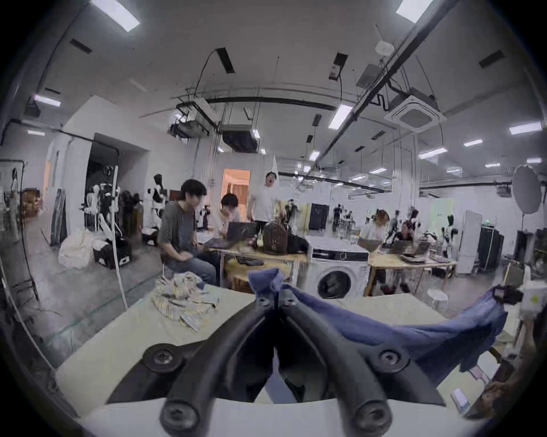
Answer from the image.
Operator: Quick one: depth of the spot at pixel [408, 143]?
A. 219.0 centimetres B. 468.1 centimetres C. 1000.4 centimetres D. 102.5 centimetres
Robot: B
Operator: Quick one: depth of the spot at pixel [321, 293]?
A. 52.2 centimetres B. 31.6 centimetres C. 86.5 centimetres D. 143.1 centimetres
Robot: D
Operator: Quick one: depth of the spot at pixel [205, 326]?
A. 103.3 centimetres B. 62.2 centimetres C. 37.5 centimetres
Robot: B
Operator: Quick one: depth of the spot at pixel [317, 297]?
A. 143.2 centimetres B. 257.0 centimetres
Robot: A
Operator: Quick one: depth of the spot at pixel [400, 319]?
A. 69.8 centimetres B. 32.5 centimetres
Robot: A
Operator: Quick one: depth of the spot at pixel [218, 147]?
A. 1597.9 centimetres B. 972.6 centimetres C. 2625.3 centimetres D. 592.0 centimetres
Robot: D
